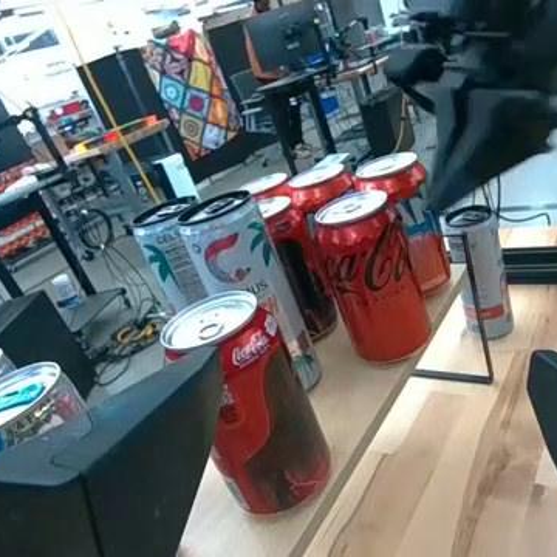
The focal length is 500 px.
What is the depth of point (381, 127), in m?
4.361
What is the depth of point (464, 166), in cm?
30.3
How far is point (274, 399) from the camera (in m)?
0.263
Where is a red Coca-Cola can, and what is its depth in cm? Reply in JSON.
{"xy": [359, 223], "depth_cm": 34.7}
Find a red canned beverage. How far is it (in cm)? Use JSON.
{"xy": [269, 454], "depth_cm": 27.0}
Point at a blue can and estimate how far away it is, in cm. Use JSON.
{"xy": [28, 403], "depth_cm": 22.2}
